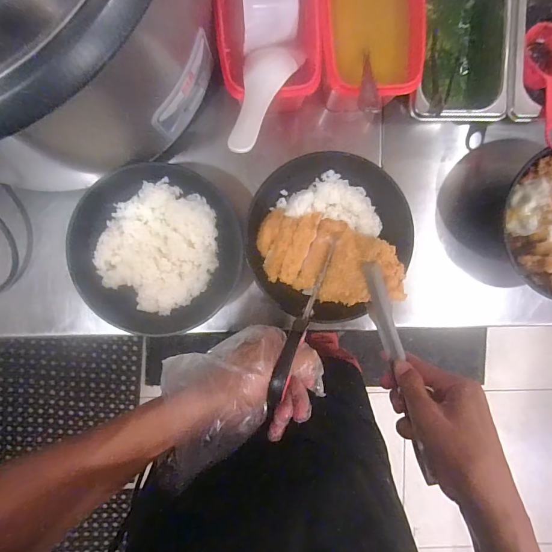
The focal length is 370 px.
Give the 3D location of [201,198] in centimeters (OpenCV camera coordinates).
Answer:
(-8.5, -8.8, 41.5)

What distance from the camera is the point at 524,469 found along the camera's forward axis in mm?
1352

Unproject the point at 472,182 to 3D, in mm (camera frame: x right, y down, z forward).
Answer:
(281, -133, 521)

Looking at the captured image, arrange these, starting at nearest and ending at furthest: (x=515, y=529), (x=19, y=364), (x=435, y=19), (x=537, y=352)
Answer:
(x=515, y=529), (x=435, y=19), (x=19, y=364), (x=537, y=352)

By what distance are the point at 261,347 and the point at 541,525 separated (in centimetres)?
168.3

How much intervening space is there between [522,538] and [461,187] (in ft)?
1.39

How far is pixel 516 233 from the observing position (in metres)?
0.42

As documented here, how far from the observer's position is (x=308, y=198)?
41.4 centimetres

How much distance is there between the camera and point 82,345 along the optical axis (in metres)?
0.78

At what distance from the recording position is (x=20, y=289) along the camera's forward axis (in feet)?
1.53

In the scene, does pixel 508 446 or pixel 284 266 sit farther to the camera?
pixel 508 446

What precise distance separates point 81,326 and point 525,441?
5.178ft

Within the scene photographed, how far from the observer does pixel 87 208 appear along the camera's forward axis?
15.24 inches

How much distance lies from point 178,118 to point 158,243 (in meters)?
0.14

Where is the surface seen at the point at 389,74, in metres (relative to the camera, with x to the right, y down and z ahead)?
(0.126, -0.224, 0.407)

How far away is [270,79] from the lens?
1.201ft

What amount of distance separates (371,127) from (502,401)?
1.31 meters

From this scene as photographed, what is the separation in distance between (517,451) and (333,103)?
1.51m

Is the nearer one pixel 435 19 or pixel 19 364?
pixel 435 19

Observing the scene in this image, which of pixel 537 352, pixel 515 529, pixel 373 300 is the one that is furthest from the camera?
pixel 537 352

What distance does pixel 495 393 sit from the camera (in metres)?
1.35

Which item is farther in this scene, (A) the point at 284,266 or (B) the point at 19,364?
(B) the point at 19,364

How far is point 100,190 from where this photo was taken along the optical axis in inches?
15.37
